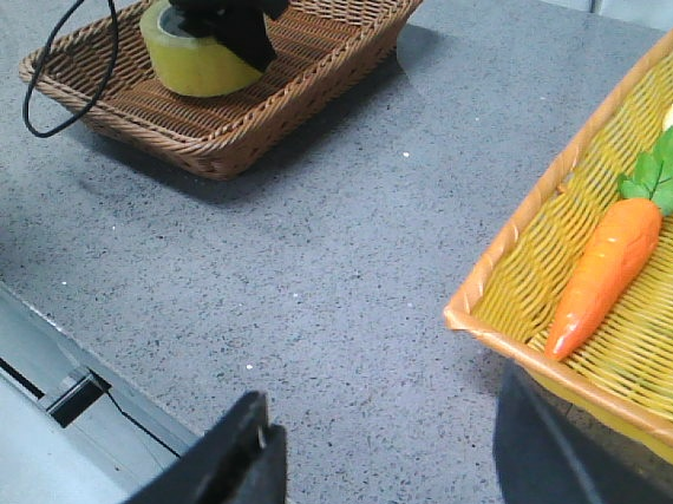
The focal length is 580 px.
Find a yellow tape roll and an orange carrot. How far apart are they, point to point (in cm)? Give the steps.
Yellow tape roll: pixel (193, 65), depth ≈ 50.8 cm
Orange carrot: pixel (622, 242), depth ≈ 37.1 cm
Difference in the image plane ≈ 35.4 cm
Depth difference = 50.8 - 37.1 = 13.7 cm
Distance = sqrt(difference in the image plane^2 + depth difference^2) = sqrt(35.4^2 + 13.7^2) = 38.0 cm
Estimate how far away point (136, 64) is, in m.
0.582
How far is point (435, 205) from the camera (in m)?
0.463
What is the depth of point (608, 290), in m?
0.357
